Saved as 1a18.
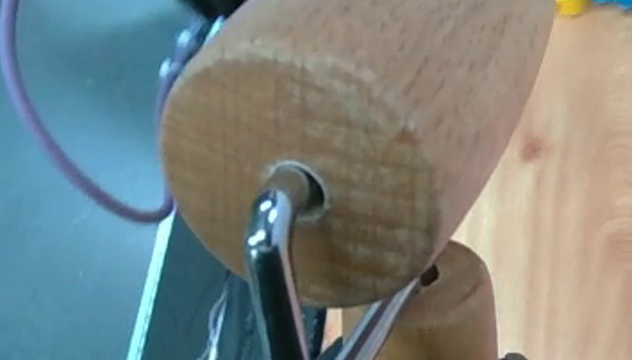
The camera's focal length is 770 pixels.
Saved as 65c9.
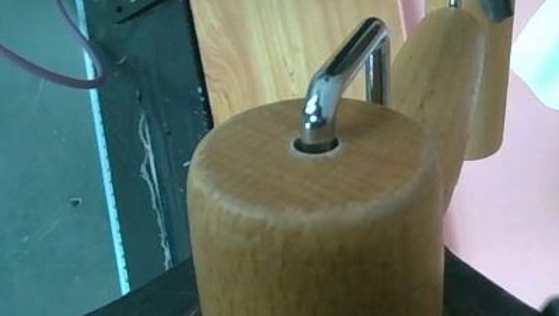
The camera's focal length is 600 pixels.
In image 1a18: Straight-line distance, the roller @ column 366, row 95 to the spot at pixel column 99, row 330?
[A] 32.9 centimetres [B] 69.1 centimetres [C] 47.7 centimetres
C
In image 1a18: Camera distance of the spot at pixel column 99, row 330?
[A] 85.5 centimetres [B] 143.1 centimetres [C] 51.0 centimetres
C
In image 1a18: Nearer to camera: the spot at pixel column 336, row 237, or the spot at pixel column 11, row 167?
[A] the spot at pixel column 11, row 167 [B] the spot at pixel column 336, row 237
B
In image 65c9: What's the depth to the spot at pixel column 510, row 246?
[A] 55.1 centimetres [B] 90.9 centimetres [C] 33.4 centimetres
C
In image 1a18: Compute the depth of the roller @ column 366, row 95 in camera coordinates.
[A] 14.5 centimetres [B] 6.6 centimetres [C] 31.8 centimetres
B
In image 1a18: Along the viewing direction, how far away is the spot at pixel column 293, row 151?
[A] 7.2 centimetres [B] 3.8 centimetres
A
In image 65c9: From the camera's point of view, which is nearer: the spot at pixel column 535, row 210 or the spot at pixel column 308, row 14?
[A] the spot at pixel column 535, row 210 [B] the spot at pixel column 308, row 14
A
